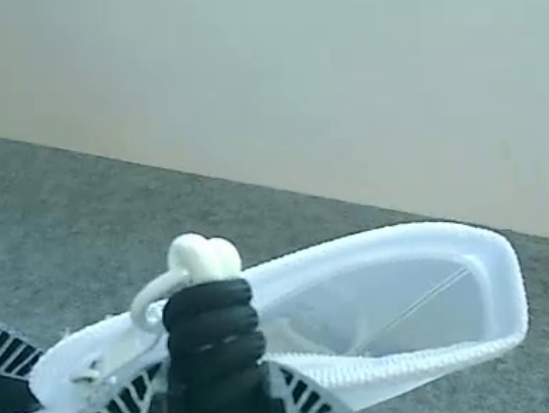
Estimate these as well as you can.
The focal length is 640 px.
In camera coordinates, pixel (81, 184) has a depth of 57 centimetres.
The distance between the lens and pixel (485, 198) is 52 centimetres.
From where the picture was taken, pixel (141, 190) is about 56 centimetres away.
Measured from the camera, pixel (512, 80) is 47 centimetres away.
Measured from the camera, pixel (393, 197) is 54 centimetres away.
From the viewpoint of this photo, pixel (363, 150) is 53 centimetres away.
